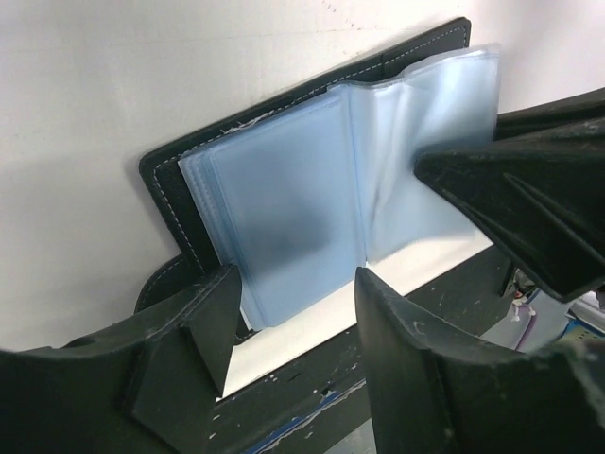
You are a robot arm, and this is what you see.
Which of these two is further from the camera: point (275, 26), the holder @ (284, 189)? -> holder @ (284, 189)
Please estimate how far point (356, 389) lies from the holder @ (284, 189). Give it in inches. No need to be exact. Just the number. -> 8
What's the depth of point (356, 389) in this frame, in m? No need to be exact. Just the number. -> 0.28
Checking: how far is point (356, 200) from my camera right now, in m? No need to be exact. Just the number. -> 0.17
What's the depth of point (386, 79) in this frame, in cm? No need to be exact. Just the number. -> 15
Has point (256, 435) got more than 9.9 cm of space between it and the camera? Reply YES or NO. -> YES
